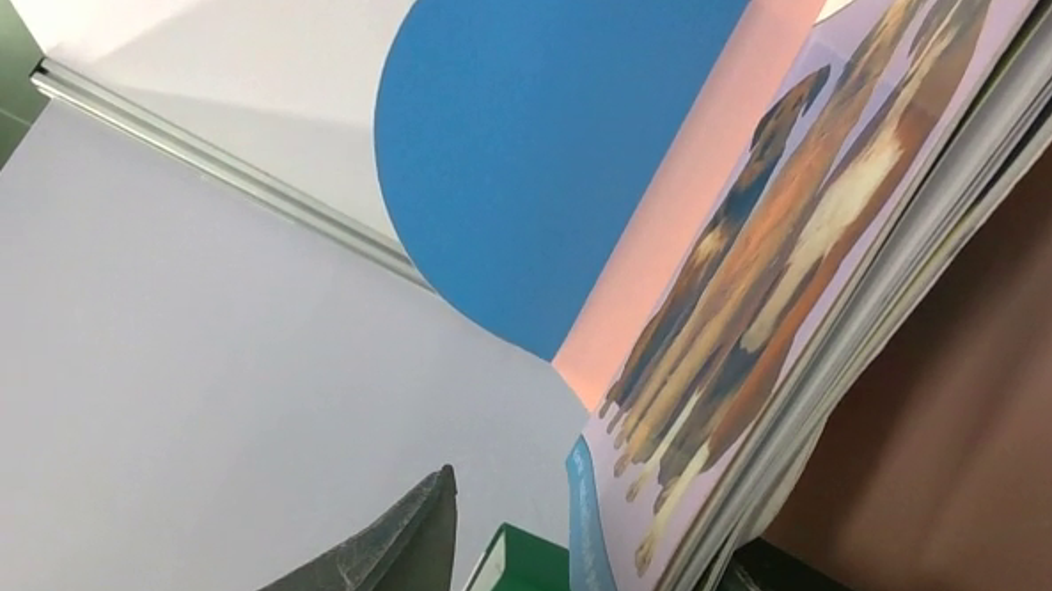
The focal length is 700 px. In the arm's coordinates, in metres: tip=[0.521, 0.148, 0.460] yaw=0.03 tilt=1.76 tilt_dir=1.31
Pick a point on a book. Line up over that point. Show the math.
Book: at (1006, 48)
Spot straight below the gripper: (602, 508)
Offset right in the picture ≈ 0.102 m
Offset up in the picture ≈ -0.029 m (measured parallel to the ground, though from here the point appears above the landing spot)
Picture right, in the arm's axes = (cos(yaw), sin(yaw)) = (cos(0.03), sin(0.03)) = (1.000, 0.030)
Picture up, in the arm's axes = (-sin(yaw), cos(yaw)) = (-0.030, 1.000)
Move = offset right × picture right + offset up × picture up = 0.102 × (1.000, 0.030) + (-0.029) × (-0.030, 1.000) = (0.103, -0.026) m
New position = tip + move = (0.521, 0.148) + (0.103, -0.026) = (0.624, 0.122) m
Distance to move = √(0.103² + (-0.026)²) = 0.106 m
Lined up before the move (within 0.02 m)? 0.106 ≥ 0.02, so no
